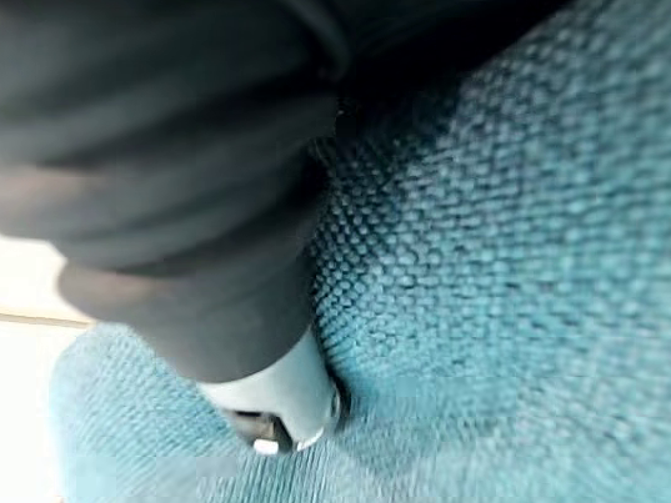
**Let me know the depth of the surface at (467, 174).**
About 6.5 cm from the camera.

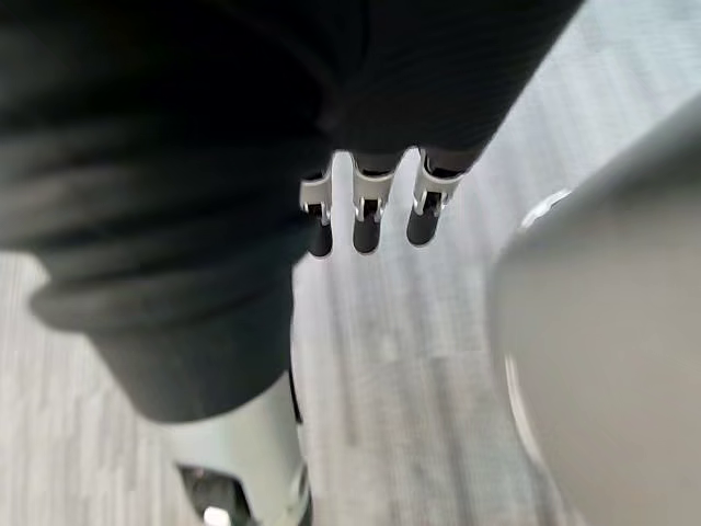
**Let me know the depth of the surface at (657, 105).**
About 45.6 cm from the camera.

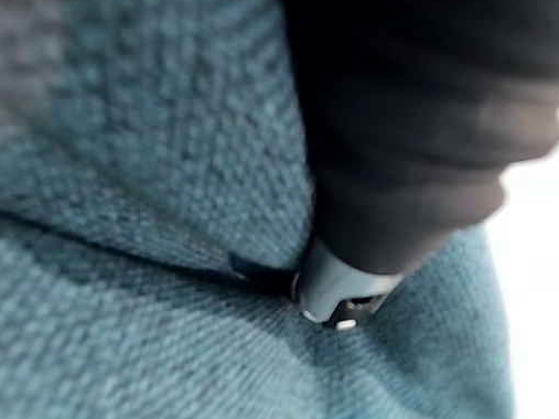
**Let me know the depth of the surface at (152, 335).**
About 6.5 cm from the camera.

